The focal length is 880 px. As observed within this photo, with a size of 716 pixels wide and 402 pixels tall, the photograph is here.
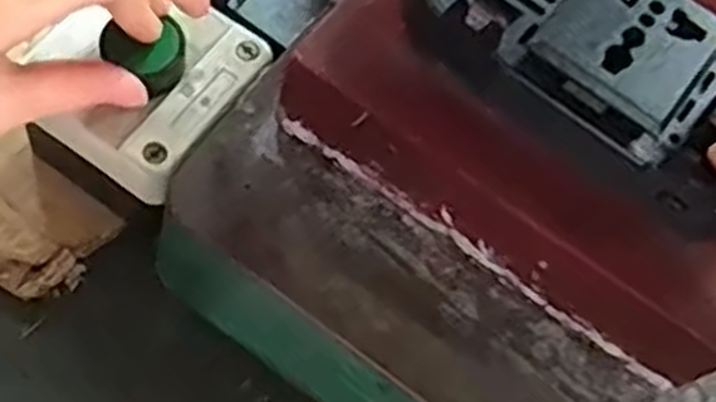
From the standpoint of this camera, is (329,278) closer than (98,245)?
Yes

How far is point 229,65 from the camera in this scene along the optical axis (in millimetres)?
304

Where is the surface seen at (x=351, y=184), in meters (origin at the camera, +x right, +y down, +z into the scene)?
(-0.003, -0.005, 0.286)

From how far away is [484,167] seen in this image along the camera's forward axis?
0.251m

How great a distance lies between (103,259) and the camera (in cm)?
32.1

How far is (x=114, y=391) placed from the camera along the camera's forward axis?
0.304 metres

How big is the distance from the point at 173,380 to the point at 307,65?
0.422 feet

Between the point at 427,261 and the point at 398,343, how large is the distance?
0.030 m

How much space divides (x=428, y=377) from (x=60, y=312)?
0.137m

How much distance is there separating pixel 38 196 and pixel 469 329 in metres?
0.166

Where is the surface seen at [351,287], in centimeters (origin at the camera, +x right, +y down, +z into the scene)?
(-0.3, 2.6, 27.1)

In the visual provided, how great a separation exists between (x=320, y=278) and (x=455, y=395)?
0.051 meters

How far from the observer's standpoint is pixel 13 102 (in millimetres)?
242

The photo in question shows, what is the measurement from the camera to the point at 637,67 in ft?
0.812

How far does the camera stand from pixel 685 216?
0.825 ft

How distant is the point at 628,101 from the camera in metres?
0.246

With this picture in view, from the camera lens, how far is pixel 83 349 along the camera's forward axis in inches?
12.04

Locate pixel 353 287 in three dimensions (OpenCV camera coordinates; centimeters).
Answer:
(-0.2, 2.6, 27.2)
